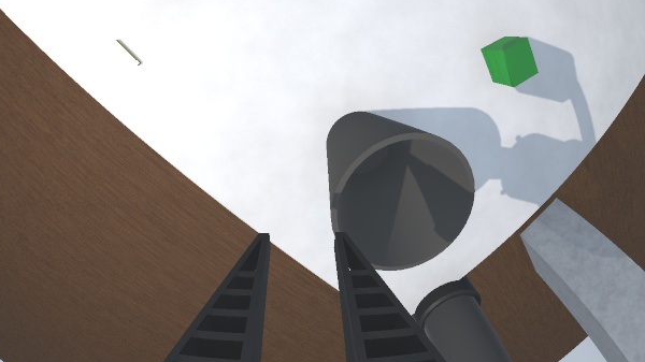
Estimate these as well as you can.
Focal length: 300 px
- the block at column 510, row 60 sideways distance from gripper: right 166 mm
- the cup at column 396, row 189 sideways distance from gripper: right 70 mm
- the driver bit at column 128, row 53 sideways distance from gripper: left 138 mm
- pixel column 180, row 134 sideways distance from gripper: left 100 mm
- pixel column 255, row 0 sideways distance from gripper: left 34 mm
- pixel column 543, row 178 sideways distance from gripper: right 277 mm
